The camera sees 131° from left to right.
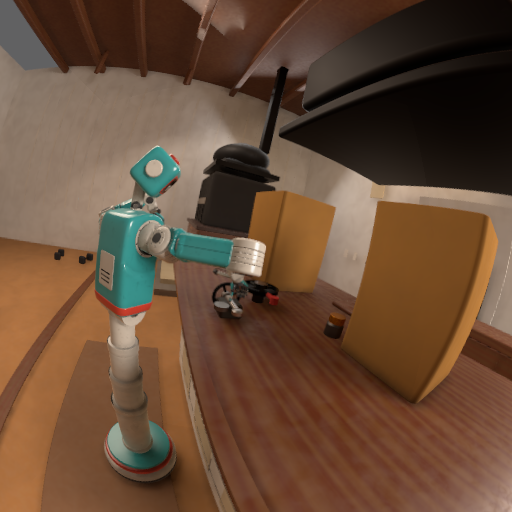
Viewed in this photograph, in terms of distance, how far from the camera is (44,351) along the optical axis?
1.147 metres

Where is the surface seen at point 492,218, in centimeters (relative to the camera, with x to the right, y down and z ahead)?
(281.9, -44.7, 156.4)

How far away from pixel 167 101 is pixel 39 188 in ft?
11.760

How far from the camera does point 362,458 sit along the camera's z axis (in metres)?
0.278

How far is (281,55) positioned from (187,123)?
2515mm

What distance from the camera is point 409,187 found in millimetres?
2918

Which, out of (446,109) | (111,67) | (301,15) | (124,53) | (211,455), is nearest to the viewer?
(211,455)

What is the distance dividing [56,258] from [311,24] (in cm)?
571.8

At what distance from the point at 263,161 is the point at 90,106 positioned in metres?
4.256

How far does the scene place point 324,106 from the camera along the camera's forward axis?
1481mm

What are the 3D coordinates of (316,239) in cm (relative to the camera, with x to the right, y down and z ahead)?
(37.1, -10.1, 133.7)

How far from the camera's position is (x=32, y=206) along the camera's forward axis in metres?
3.218

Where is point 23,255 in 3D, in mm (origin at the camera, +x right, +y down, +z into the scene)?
(-4410, -9, 2598)

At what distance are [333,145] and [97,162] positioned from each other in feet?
15.191

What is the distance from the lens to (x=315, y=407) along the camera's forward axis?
1.433 feet

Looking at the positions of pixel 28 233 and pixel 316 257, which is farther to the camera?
pixel 28 233

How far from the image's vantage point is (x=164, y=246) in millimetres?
510

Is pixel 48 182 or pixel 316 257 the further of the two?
pixel 48 182

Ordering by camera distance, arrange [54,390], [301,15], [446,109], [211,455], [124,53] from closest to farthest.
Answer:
[211,455]
[446,109]
[54,390]
[301,15]
[124,53]

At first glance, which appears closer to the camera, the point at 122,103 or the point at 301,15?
the point at 301,15

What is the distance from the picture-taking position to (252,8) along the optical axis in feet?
5.754

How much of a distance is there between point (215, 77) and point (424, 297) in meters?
5.529

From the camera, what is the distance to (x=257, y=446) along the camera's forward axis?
30.9cm
